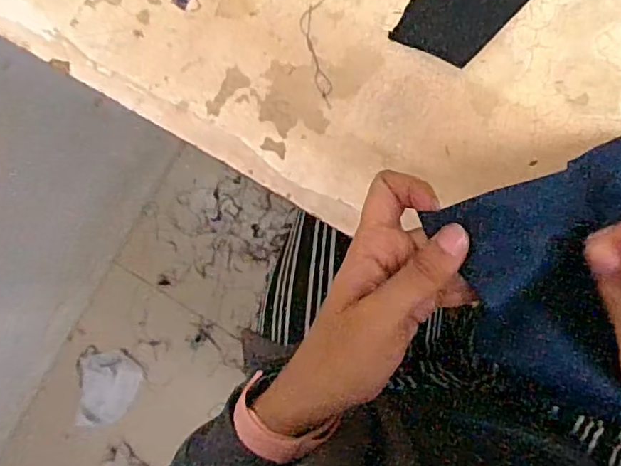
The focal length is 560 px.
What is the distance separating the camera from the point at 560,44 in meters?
0.355

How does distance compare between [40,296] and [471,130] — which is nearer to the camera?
[471,130]

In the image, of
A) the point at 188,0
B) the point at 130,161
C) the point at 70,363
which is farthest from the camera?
the point at 70,363

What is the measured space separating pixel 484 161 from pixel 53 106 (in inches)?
32.17

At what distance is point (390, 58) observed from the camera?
1.246ft

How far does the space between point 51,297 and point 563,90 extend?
3.541 feet

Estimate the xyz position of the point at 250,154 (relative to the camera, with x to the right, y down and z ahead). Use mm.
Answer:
(-40, -55, 395)

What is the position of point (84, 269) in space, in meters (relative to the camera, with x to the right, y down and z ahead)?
(-0.452, 0.075, 1.193)

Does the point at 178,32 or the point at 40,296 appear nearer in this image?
the point at 178,32

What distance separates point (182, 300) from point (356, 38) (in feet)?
2.969

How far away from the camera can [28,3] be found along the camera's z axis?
44.4cm

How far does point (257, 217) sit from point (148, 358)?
1.235ft

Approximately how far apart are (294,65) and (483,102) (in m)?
0.133

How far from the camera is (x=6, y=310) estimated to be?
43.41 inches

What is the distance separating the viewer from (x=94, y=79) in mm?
424

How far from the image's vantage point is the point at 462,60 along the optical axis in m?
0.368

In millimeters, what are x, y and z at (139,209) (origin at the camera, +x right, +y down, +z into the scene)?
(-345, -49, 1201)

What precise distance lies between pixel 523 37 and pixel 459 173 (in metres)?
0.100

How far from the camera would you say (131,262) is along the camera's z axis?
1.224 meters

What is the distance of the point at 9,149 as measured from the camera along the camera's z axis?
36.43 inches

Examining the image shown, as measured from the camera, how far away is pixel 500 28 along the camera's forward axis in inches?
14.32

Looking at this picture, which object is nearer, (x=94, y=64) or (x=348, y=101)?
(x=348, y=101)

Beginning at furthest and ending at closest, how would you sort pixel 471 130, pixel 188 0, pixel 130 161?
pixel 130 161 → pixel 188 0 → pixel 471 130
